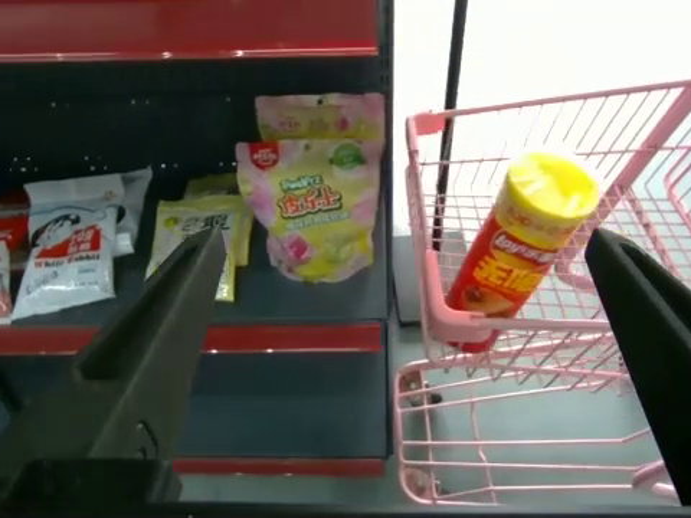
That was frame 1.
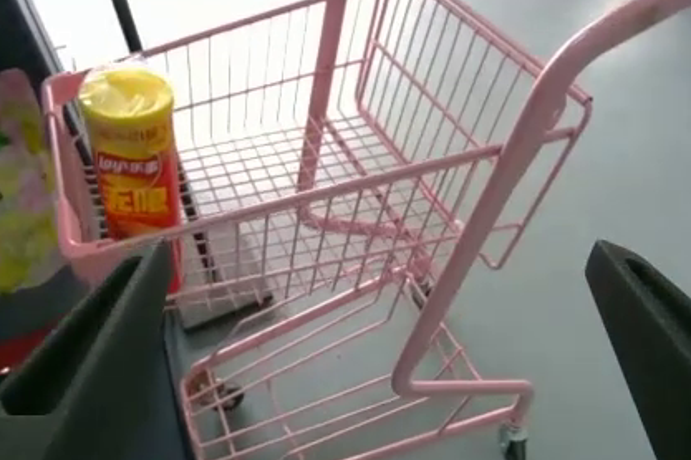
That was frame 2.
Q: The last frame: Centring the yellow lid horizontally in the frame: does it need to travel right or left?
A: right
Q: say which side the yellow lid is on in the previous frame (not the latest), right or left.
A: right
